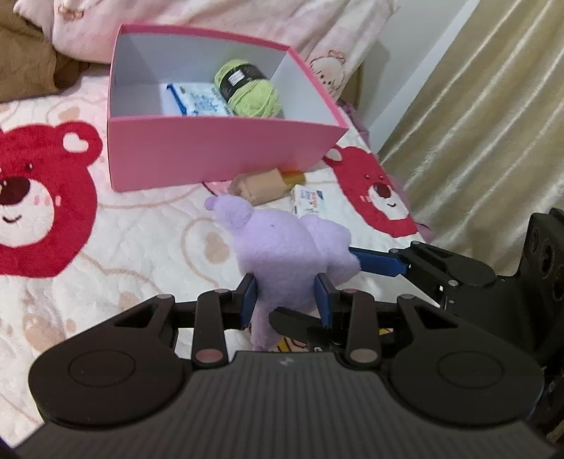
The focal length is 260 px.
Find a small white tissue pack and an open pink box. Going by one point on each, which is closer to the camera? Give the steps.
Small white tissue pack: pixel (308, 201), depth ≈ 34.5 cm
Open pink box: pixel (218, 155), depth ≈ 26.9 cm
Compare the depths: 26.9 < 34.5
Answer: open pink box
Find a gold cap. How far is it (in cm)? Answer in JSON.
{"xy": [294, 179], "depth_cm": 36.1}
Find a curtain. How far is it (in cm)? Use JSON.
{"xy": [476, 123], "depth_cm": 55.9}
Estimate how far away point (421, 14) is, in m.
0.580
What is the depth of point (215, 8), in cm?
29.9
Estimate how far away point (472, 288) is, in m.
0.139
